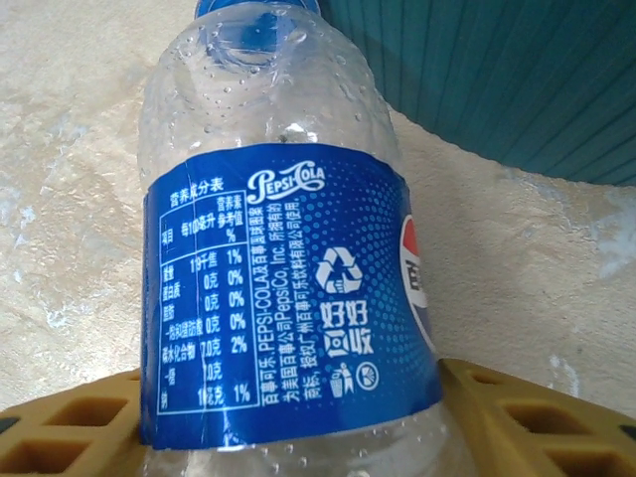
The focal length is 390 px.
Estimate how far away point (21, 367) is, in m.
0.12
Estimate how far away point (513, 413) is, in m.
0.07
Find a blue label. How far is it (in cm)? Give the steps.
Pixel: (285, 323)
Endpoints: (252, 146), (295, 438)
Span in pixels = sqrt((295 - 252)^2 + (438 - 146)^2) = 295 px
Real span: about 4.5 cm
Depth = focal length * real span / span in pixels = 390 * 4.5 / 295 = 5.9 cm
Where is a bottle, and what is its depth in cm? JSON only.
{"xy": [288, 352], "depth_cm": 5.6}
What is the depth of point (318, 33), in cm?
7.8
